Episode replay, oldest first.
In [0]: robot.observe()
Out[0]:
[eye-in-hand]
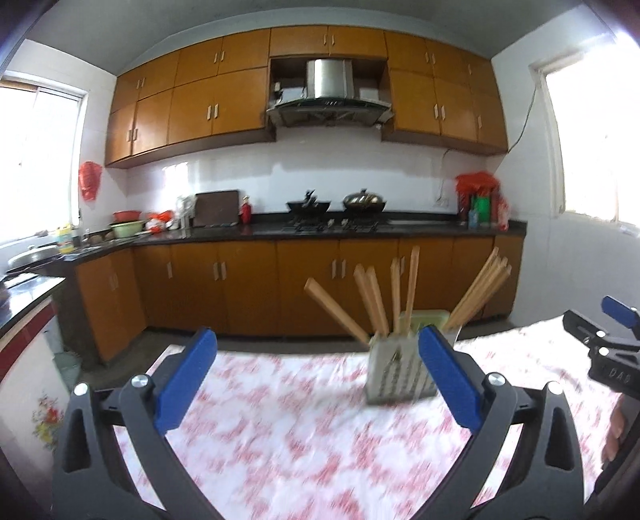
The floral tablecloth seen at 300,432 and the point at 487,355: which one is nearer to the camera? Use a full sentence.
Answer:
Of the floral tablecloth seen at 300,432 and the point at 487,355, the shallower in depth is the floral tablecloth seen at 300,432.
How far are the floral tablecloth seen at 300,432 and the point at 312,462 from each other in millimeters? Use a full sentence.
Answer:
The distance from the floral tablecloth seen at 300,432 to the point at 312,462 is 59 millimetres.
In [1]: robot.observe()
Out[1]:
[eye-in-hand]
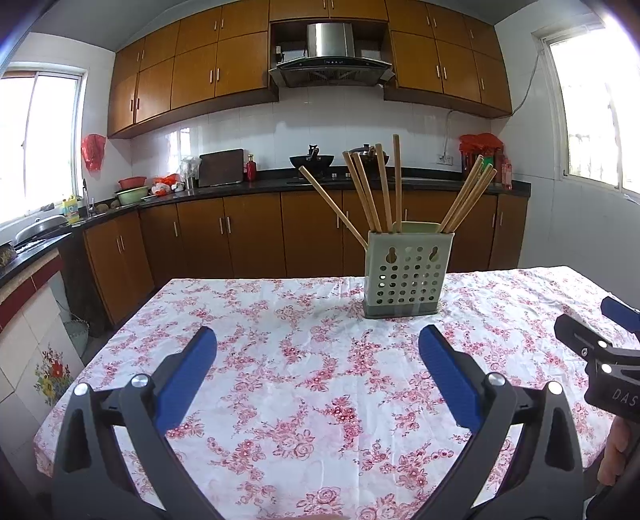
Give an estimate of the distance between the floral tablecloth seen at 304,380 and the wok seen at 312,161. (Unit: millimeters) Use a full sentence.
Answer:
Taking depth into account, the floral tablecloth seen at 304,380 and the wok seen at 312,161 are 1479 millimetres apart.
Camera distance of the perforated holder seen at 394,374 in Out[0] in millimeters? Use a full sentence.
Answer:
The distance between the camera and the perforated holder seen at 394,374 in Out[0] comes out to 326 millimetres.
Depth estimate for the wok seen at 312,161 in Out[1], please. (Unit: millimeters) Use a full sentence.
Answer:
Looking through the camera, the wok seen at 312,161 in Out[1] is about 1514 millimetres away.
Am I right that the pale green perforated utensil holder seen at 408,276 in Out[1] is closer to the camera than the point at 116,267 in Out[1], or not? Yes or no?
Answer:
Yes.
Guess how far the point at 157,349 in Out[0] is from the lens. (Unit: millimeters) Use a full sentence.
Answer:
Seen from the camera, the point at 157,349 in Out[0] lies at a depth of 1409 millimetres.
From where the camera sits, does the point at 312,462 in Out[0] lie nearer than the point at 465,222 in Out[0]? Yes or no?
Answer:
Yes.
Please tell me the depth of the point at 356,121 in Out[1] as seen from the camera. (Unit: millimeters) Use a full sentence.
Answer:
Measured from the camera, the point at 356,121 in Out[1] is 1773 millimetres away.
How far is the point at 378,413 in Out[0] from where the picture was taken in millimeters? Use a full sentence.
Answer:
The point at 378,413 in Out[0] sits 329 millimetres from the camera.
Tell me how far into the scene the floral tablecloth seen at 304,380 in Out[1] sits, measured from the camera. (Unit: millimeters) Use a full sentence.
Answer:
The floral tablecloth seen at 304,380 in Out[1] is at a depth of 265 millimetres.
